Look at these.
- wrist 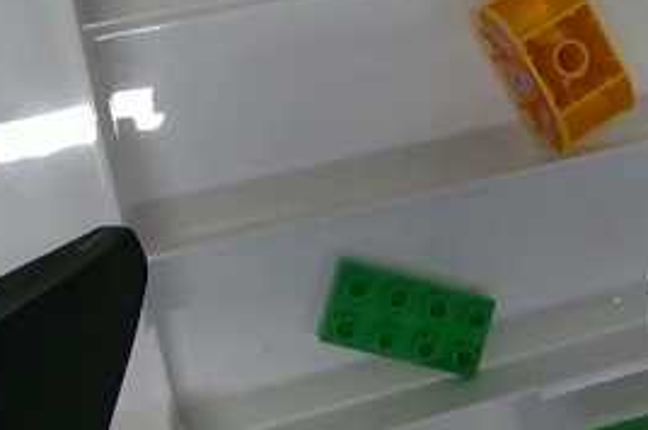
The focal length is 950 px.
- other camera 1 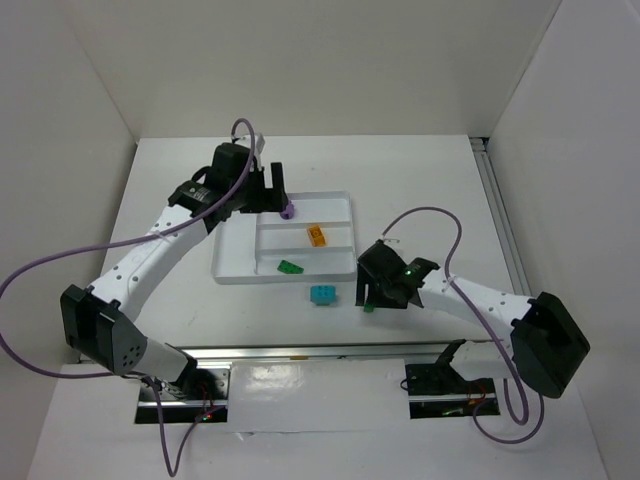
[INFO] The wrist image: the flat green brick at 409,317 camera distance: 366mm
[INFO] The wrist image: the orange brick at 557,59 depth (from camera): 355mm
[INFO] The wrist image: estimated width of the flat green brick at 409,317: 34mm
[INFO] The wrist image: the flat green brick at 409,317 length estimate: 65mm
